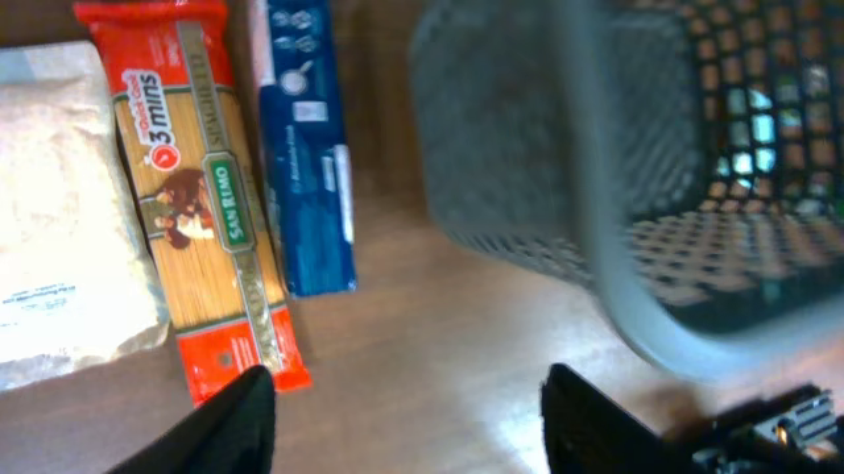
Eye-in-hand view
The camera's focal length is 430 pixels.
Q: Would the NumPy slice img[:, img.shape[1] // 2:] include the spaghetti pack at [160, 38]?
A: no
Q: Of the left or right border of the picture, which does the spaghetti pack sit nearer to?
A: left
